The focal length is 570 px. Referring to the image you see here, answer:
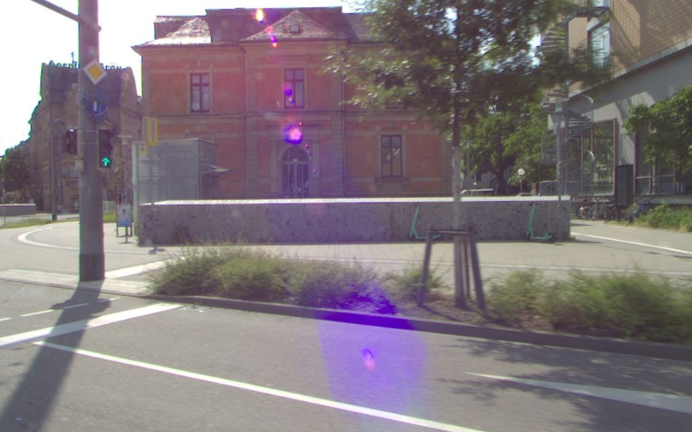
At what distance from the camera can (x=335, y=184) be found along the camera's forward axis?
1406 inches

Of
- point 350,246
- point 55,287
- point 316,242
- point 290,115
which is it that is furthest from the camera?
point 290,115

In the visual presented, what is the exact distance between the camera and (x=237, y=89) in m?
36.3

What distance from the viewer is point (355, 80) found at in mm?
7994

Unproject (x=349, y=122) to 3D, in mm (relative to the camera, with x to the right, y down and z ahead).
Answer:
(226, -5744, 36428)

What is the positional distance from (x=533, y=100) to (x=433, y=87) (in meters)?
1.63

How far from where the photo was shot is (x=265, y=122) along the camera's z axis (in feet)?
117

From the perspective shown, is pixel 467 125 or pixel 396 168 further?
pixel 396 168

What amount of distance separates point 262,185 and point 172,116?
736 centimetres

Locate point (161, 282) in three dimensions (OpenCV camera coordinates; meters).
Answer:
(-3.30, 1.14, 10.06)

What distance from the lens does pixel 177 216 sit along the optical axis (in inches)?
767

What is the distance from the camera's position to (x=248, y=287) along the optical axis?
923 centimetres

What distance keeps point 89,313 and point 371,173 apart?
29045 mm

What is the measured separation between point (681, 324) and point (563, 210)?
11.9m

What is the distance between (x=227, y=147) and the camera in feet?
119

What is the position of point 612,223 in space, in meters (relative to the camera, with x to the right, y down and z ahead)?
(12.17, 0.32, 26.58)

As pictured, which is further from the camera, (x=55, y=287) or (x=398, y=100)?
(x=55, y=287)

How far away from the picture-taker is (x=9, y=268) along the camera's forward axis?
14.2 metres

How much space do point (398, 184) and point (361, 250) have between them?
826 inches

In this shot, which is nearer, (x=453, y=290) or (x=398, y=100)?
(x=398, y=100)

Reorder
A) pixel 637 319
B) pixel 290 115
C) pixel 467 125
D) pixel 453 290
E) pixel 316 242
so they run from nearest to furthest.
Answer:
pixel 637 319, pixel 467 125, pixel 453 290, pixel 316 242, pixel 290 115

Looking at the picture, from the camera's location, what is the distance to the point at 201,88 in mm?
36509

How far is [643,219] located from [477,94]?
67.8 feet
